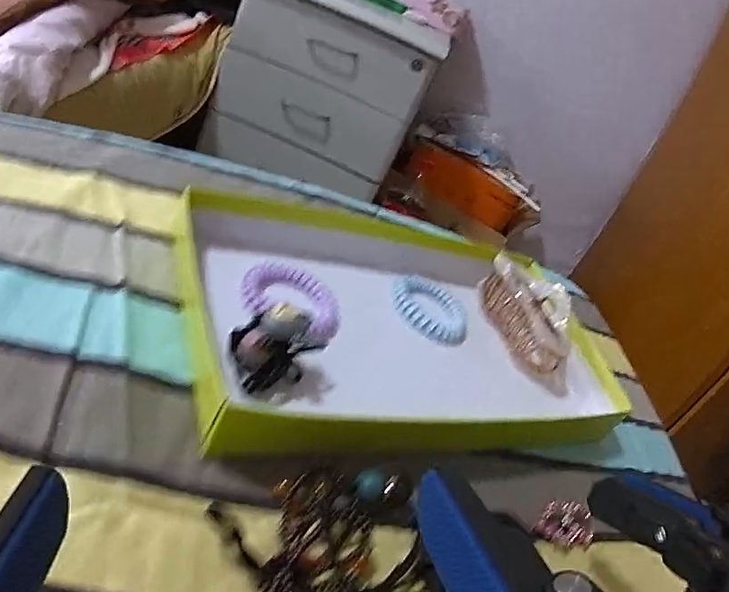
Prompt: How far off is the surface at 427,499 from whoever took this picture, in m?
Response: ~0.114 m

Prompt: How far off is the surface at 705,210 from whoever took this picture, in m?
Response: ~0.945 m

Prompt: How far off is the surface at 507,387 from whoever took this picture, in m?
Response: ~0.338 m

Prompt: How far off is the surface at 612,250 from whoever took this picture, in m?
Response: ~1.339 m

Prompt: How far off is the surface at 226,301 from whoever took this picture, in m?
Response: ~0.277 m

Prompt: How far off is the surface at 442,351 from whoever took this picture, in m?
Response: ~0.333 m

